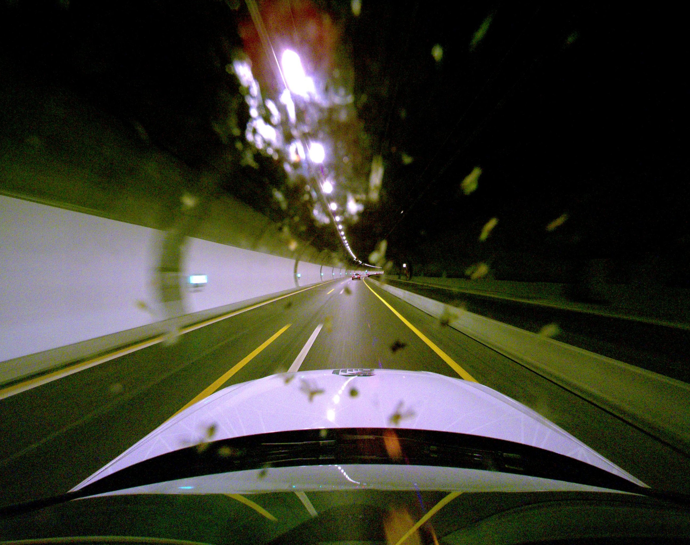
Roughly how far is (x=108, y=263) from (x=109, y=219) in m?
1.17

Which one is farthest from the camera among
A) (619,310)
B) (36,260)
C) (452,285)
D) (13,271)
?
(452,285)

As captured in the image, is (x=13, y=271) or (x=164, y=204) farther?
(x=164, y=204)

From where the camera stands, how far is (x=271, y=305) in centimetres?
1229

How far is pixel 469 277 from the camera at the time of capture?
22.7 metres

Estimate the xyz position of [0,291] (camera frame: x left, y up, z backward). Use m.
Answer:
(6.53, -0.38, -4.83)

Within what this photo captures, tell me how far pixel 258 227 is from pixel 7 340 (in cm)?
1146

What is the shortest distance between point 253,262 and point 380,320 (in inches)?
462

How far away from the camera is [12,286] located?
197 inches

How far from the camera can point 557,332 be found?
6.31 m

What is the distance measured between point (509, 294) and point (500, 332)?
12.4m

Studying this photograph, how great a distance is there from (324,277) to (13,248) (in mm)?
48451

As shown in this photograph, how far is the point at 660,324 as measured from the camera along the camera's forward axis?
23.1 feet

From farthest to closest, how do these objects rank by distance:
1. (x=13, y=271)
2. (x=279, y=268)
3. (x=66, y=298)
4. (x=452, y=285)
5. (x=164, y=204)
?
1. (x=452, y=285)
2. (x=279, y=268)
3. (x=164, y=204)
4. (x=66, y=298)
5. (x=13, y=271)

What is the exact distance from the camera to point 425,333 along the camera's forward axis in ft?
20.5

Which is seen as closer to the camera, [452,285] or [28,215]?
[28,215]

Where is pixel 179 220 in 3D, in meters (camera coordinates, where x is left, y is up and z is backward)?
(6.08, 1.77, -9.21)

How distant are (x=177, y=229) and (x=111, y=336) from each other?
4235 millimetres

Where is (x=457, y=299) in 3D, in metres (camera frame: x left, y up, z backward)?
(-5.80, -1.53, -13.91)

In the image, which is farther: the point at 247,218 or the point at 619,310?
the point at 247,218

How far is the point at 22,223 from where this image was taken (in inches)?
201

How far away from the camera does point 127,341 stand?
5.93m

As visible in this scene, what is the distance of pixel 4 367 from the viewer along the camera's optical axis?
14.3 ft
